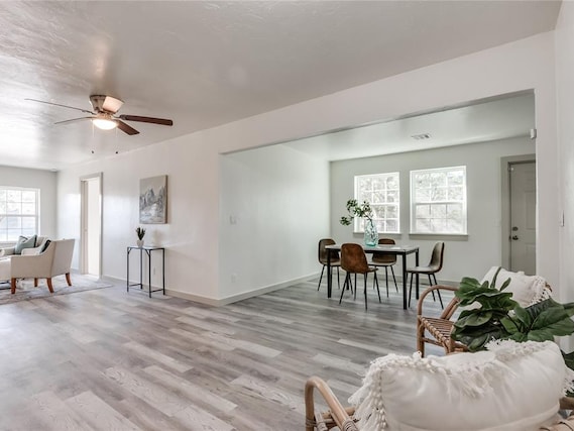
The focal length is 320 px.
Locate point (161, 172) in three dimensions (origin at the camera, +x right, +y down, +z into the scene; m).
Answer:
(-2.10, -0.73, 5.32)

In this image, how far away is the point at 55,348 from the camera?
2970 millimetres

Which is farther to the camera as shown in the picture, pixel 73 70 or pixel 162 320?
pixel 162 320

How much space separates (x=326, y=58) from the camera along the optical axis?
2.56 m

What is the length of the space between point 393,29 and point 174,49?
162 cm

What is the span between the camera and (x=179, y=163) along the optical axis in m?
5.04

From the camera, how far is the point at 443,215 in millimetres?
5668

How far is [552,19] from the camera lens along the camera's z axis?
205cm

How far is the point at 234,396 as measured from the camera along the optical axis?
2137mm

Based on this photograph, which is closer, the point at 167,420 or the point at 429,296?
the point at 167,420

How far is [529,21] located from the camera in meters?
2.07

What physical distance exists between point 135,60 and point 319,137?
9.47 ft

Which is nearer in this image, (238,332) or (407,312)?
(238,332)

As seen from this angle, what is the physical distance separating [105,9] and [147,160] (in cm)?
387

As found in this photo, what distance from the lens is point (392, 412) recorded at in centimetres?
65

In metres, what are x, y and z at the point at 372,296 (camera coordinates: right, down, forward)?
(1.34, 1.26, 4.92)

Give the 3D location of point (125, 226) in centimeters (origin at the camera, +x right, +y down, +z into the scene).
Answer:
(-302, 21, 595)

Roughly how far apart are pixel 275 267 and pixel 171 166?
241 cm

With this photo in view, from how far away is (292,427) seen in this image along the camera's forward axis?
1811mm

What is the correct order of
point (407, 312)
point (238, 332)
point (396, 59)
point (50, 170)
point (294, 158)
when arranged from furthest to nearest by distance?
1. point (50, 170)
2. point (294, 158)
3. point (407, 312)
4. point (238, 332)
5. point (396, 59)

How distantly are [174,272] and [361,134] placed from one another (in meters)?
3.62

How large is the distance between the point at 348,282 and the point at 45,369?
3.94 metres

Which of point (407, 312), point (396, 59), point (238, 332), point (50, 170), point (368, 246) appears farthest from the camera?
point (50, 170)
